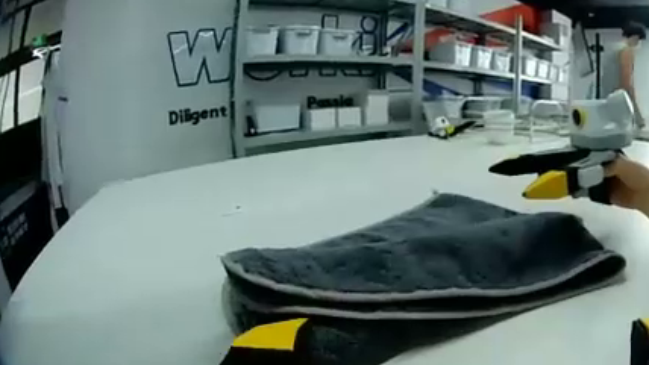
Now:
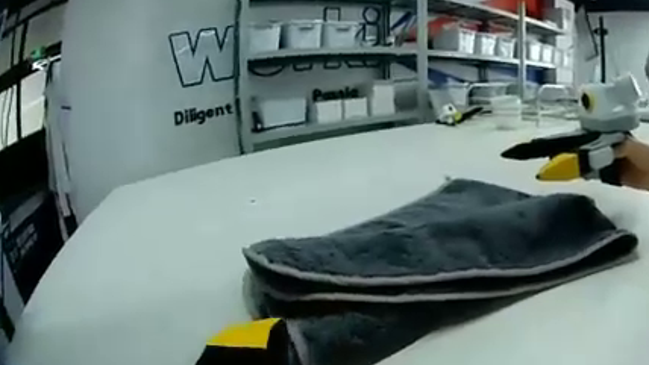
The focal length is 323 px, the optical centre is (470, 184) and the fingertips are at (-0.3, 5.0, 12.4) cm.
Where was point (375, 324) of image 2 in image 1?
[347, 340]
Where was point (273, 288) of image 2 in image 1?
[249, 298]
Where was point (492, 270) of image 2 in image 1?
[472, 289]
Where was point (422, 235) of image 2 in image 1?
[401, 251]
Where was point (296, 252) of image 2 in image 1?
[273, 264]
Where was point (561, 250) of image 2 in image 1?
[544, 271]
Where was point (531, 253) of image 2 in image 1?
[512, 274]
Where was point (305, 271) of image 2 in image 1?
[281, 283]
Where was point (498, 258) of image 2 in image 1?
[475, 277]
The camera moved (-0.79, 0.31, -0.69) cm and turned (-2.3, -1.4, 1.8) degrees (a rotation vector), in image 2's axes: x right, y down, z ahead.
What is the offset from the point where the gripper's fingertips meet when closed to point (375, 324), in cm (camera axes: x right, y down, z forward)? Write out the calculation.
Same point in image 1: (347, 340)
Lens distortion: too large to triangulate
Depth by eye: about 19.1 cm
Right of the camera: about -6.3 cm
Down from the camera: about 9.2 cm
Offset = (right, down, depth) - fingertips = (-6.3, 9.2, 19.1) - (-0.3, 5.0, 12.4) = (-6.0, 4.2, 6.7) cm
Between the fingers? no
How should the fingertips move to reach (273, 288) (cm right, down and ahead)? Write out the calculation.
Same point in image 1: (249, 298)
Lens distortion: too large to triangulate
Depth by eye: about 18.1 cm
Right of the camera: about -13.4 cm
Down from the camera: about 7.1 cm
Offset = (right, down, depth) - fingertips = (-13.4, 7.1, 18.1) - (-0.3, 5.0, 12.4) = (-13.1, 2.1, 5.7) cm
Between the fingers? no
